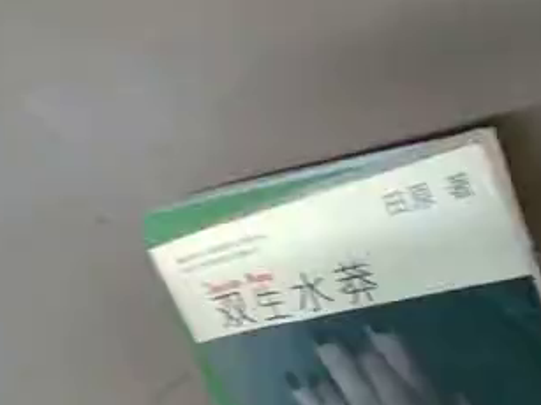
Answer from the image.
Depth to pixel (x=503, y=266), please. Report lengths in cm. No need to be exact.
23 centimeters
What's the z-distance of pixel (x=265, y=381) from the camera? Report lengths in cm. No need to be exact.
31 centimeters
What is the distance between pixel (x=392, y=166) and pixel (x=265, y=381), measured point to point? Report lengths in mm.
128 millimeters
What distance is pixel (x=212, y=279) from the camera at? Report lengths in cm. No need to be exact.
31 centimeters
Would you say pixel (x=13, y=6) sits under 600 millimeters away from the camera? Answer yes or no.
yes
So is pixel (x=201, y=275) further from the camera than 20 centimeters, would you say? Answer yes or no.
yes
